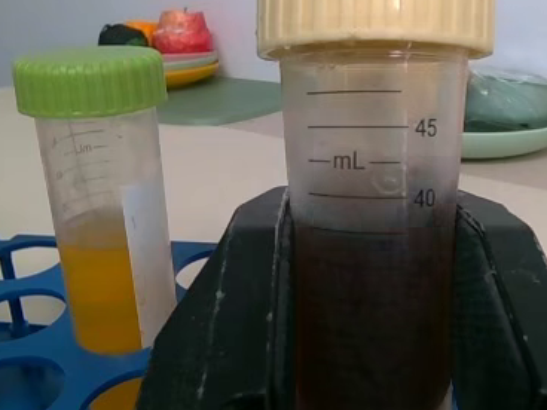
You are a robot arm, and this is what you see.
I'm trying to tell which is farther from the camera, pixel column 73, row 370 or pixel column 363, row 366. Pixel column 73, row 370 lies farther out.
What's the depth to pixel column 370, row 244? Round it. Somewhere near 8 cm.
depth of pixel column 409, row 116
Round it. Roughly 7 cm.
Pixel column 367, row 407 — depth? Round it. Looks like 8 cm.
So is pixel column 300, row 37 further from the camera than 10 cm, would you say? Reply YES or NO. NO
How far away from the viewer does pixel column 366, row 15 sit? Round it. Depth: 7 cm.
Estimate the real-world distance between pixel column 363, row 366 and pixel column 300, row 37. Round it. About 4 cm apart.
